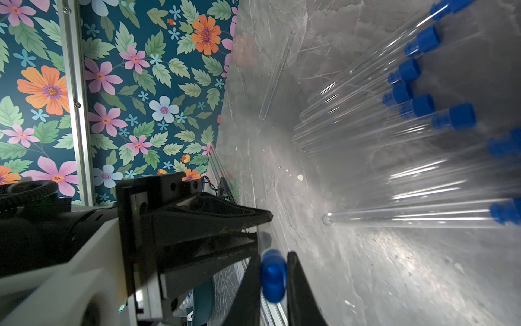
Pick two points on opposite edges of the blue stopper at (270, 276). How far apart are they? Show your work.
Real span ≈ 1.1 cm
Edges: (260, 276), (286, 276)
Apparent span = 286 - 260 = 26 px
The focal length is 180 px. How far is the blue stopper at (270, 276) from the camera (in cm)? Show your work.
Depth = focal length * real span / apparent span = 180 * 1.1 / 26 = 7.6 cm
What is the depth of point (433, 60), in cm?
14.3
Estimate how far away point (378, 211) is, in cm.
17.3
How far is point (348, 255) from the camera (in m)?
0.197
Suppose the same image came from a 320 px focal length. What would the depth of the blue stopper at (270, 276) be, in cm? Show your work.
Depth = focal length * real span / apparent span = 320 * 1.1 / 26 = 13.5 cm
